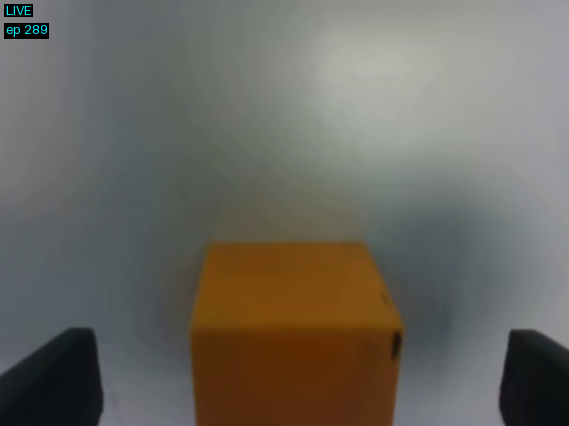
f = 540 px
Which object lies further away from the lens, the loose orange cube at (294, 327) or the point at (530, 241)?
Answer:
point at (530, 241)
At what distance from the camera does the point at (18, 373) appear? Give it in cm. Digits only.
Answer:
9.8
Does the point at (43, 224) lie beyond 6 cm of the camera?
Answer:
Yes.
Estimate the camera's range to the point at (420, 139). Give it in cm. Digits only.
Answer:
14.0
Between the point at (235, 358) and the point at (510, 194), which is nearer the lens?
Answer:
point at (235, 358)
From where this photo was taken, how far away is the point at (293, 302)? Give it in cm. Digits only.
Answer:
11.9
